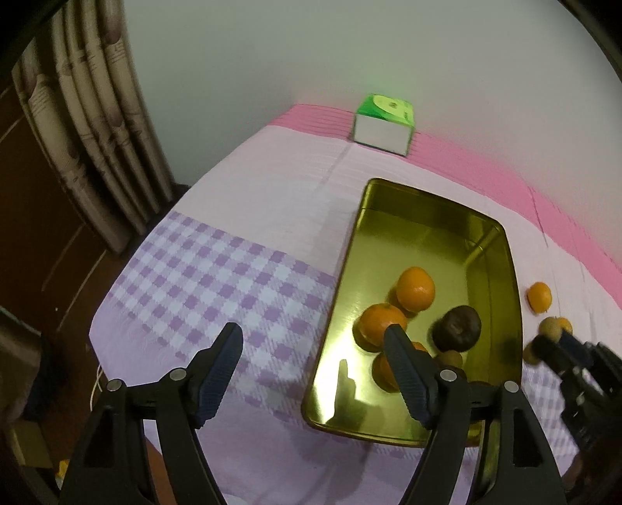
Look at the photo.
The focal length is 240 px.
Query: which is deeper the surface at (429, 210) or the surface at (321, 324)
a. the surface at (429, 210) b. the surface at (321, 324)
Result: a
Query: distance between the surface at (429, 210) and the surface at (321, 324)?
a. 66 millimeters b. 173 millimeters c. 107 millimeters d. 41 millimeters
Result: b
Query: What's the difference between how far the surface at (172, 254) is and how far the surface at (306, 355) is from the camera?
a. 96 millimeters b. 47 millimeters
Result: b
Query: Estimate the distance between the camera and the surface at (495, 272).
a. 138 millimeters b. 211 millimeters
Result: b
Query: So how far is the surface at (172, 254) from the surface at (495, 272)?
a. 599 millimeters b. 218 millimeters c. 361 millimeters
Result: c
